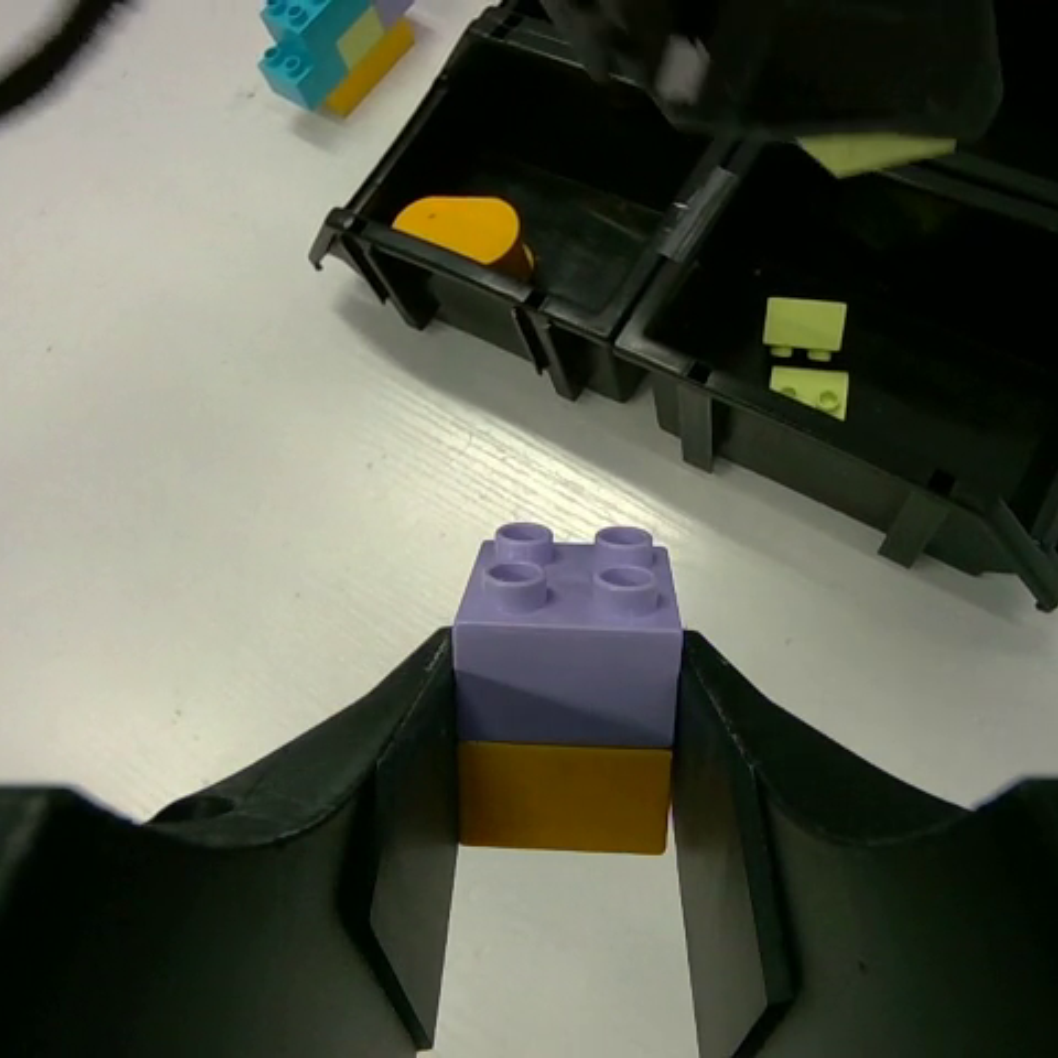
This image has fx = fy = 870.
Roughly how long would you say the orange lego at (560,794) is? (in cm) I'd guess 3.1 cm.
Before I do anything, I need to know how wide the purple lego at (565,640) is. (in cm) Something like 3.1 cm.
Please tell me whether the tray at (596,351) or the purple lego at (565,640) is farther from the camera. The tray, by depth.
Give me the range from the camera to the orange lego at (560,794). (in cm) I'd say 12.7 cm.
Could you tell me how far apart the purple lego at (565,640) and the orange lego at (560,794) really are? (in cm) roughly 2.6 cm
